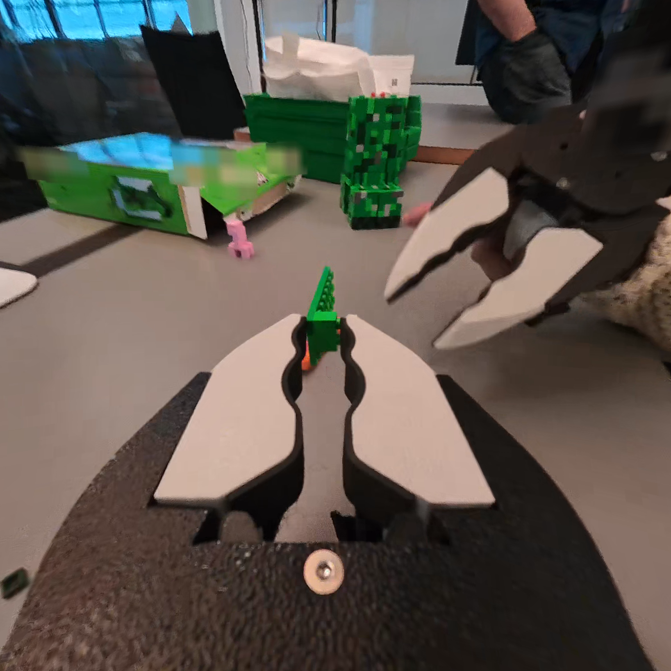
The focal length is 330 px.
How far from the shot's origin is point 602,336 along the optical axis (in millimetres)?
292

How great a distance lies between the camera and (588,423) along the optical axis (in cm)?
21.8

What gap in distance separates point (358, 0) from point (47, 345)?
4.42 meters

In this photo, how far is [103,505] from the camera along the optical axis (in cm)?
5.9

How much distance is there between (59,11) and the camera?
12.087ft

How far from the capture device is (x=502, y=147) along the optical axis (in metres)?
0.19

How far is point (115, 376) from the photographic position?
0.23 m

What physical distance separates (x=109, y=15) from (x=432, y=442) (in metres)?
5.70

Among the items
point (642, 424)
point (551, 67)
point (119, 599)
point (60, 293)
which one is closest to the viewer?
point (119, 599)

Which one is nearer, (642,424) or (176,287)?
(642,424)

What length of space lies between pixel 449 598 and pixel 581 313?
13.69 inches

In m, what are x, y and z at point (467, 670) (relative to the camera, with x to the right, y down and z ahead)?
(0.016, 0.041, 0.041)

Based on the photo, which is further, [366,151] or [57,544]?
[366,151]

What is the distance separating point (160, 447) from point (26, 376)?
23.9cm

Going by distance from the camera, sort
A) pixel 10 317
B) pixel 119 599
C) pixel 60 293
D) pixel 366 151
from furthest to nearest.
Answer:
pixel 366 151, pixel 60 293, pixel 10 317, pixel 119 599

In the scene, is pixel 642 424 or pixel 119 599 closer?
pixel 119 599

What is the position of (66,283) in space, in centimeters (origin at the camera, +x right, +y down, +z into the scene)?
(-27.5, -5.2, 32.3)

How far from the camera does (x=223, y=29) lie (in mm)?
3386

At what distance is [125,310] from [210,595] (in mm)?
308

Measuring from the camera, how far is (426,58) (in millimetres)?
3384

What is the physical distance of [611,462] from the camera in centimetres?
19.6

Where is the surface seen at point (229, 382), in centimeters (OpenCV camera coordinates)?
(-3.0, 1.3, 9.0)

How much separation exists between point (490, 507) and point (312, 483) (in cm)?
12.9
